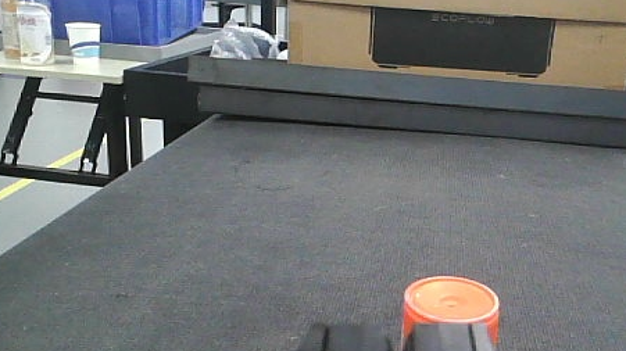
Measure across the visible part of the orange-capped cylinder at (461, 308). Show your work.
Actual size ≈ 4.4 cm
Edges: (403, 306), (498, 310)
Size in the image = √((498 − 403)² + (310 − 306)²) = 95 px
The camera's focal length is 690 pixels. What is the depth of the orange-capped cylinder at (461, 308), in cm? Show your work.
Distance from the camera = focal length × actual size ÷ size in the image = 690 × 4.4 ÷ 95 = 32.0 cm
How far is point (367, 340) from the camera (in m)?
0.101
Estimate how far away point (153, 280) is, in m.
0.495
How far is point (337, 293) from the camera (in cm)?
48.9
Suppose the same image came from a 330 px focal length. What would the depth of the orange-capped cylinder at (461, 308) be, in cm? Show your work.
Distance from the camera = focal length × actual size ÷ size in the image = 330 × 4.4 ÷ 95 = 15.3 cm
